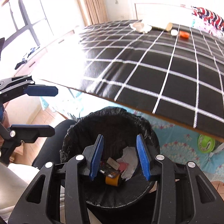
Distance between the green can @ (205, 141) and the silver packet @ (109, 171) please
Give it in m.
The green can @ (205, 141) and the silver packet @ (109, 171) are 0.296 meters apart.
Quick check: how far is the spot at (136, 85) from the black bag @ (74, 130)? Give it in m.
The distance from the spot at (136, 85) to the black bag @ (74, 130) is 0.176 meters.
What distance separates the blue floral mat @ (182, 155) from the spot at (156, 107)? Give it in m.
Measured in 3D, the distance from the blue floral mat @ (182, 155) to the spot at (156, 107) is 0.263 meters.
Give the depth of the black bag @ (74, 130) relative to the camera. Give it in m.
The black bag @ (74, 130) appears at a camera distance of 0.229 meters.
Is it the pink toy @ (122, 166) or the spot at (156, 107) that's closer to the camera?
When the pink toy @ (122, 166) and the spot at (156, 107) are compared by distance to the camera, the closer is the spot at (156, 107).
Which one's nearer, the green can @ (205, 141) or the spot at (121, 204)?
Of the green can @ (205, 141) and the spot at (121, 204), the lower depth value goes to the spot at (121, 204).
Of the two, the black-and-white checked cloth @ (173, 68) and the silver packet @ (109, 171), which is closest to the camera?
Of the black-and-white checked cloth @ (173, 68) and the silver packet @ (109, 171), the one in front from the camera's view is the black-and-white checked cloth.
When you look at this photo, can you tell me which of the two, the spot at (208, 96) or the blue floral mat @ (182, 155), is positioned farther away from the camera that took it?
Ranking the spot at (208, 96) and the blue floral mat @ (182, 155) by depth, the farther comes out as the blue floral mat @ (182, 155).
